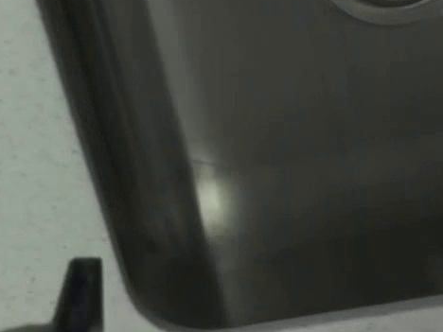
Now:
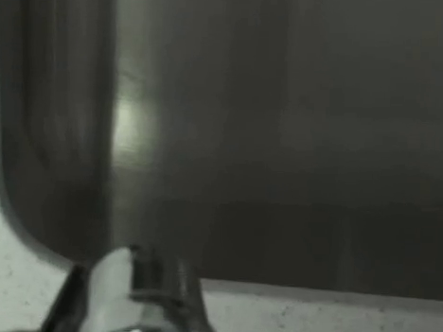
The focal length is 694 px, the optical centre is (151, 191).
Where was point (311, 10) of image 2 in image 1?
[331, 70]
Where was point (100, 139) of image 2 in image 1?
[191, 218]
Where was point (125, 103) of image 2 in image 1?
[204, 184]
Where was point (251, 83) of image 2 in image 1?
[299, 139]
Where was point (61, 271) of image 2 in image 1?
out of view
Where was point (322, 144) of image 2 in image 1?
[373, 170]
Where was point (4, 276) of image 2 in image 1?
out of view
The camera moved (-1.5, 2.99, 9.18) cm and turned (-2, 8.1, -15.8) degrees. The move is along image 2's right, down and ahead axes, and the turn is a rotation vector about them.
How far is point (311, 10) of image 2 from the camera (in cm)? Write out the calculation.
Same point in image 1: (331, 70)
Lens distortion: small
Without the rotation = (331, 70) rotated by (2, -8.1, 15.8) degrees = (260, 88)
Parallax in y = 88 - 10 = 78 px
Pixels from centre = 88 - 191 = -103 px
Depth = (focal length * move down - pixels from centre * move ahead) / parallax = (694 * 2.99 - (-103) * 9.18) / 78 = (2075.06 - (-945.54)) / 78 = 3020.6 / 78 = 38.7 cm
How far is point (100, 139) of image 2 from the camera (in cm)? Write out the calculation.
Same point in image 1: (191, 218)
Lens distortion: small
Without the rotation = (191, 218) rotated by (2, -8.1, 15.8) degrees = (88, 190)
Parallax in y = 190 - 139 = 51 px
Pixels from centre = 190 - 191 = -1 px
Depth = (focal length * move down - pixels from centre * move ahead) / parallax = (694 * 2.99 - (-1) * 9.18) / 51 = (2075.06 - (-9.18)) / 51 = 2084.24 / 51 = 40.9 cm
